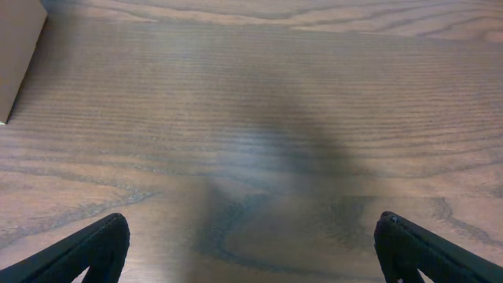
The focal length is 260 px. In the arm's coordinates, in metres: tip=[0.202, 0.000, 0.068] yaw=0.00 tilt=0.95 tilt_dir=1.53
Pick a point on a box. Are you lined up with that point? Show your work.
Box: pixel (23, 14)
Spot straight below the gripper: (241, 256)
Gap right in the picture ~ -0.195 m
Gap up in the picture ~ 0.186 m
Picture right, in the arm's axes = (cos(yaw), sin(yaw)) = (cos(0.00), sin(0.00)) = (1.000, 0.000)
Picture up, in the arm's axes = (-sin(yaw), cos(yaw)) = (0.000, 1.000)
Move = gap right * picture right + gap up * picture up = -0.195 * (1.000, 0.000) + 0.186 * (0.000, 1.000) = (-0.195, 0.186) m
Target = tip + move = (0.202, 0.000) + (-0.195, 0.186) = (0.007, 0.186) m
Length of the move = sqrt((-0.195)**2 + 0.186**2) = 0.269 m
Lined up (within 0.02 m)? 0.269 >= 0.02, so no
